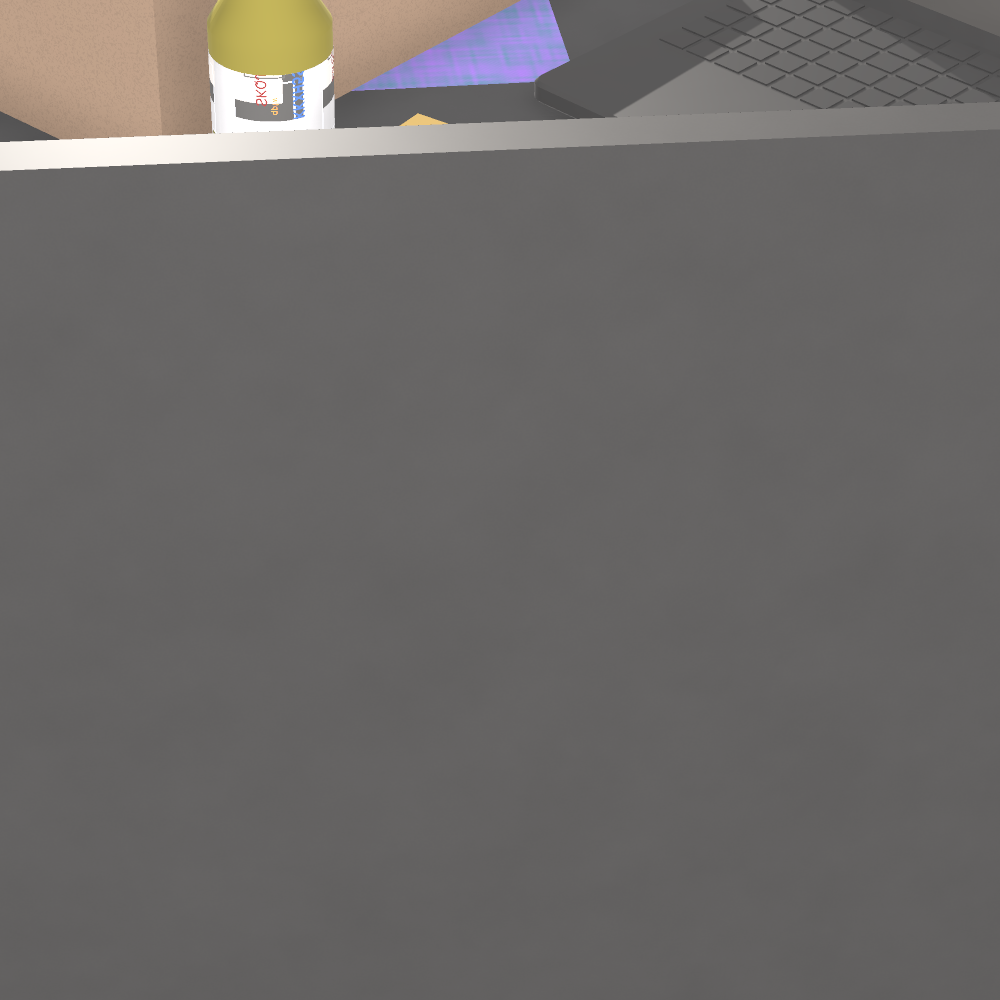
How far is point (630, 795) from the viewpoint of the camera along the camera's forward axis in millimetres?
1094

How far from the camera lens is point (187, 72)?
1.24m

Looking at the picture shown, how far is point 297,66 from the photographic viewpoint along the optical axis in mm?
1192

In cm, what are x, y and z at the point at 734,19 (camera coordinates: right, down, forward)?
(12.7, -26.1, 139.7)

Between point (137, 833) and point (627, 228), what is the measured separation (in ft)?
1.12

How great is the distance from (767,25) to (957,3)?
102 mm

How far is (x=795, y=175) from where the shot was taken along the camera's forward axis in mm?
918

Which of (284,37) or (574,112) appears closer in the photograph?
(284,37)

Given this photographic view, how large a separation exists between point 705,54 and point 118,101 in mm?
316

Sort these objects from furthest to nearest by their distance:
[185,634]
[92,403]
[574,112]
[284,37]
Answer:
[574,112]
[284,37]
[185,634]
[92,403]

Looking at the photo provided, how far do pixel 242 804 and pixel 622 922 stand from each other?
18.6cm

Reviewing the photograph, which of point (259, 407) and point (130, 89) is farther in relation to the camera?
point (130, 89)

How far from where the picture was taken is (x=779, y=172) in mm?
916

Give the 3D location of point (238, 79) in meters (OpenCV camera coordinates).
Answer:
(-0.121, -0.195, 1.195)

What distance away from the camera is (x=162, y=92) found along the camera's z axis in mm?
1235

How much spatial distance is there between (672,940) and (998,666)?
198mm

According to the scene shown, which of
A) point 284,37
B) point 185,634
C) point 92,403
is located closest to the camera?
point 92,403

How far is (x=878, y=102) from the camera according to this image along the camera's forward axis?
1325mm

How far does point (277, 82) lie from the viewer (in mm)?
1193

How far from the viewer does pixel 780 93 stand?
1332 millimetres

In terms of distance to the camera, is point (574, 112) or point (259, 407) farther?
point (574, 112)

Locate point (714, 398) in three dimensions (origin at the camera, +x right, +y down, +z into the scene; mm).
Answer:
(81, -38, 973)

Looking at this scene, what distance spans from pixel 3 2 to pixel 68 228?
425 mm
